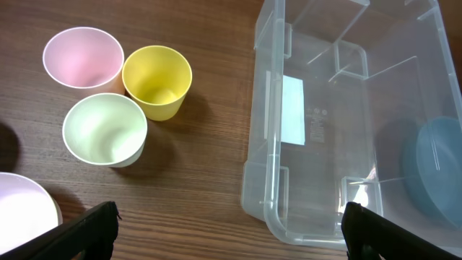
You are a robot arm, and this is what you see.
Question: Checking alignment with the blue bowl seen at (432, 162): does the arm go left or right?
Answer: That's right.

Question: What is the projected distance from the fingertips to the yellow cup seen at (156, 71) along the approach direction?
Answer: Roughly 24.4 centimeters ahead of the tips.

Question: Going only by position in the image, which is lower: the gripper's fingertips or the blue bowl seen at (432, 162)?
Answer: The gripper's fingertips are lower in the image.

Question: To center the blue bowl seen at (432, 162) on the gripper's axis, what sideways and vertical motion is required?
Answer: It's 28.2 centimeters to the right and 11.1 centimeters down in the gripper's frame.

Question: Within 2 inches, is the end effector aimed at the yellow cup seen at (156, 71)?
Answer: no

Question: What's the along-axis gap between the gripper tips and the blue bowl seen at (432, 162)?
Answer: 20.3 centimeters from the fingertips.

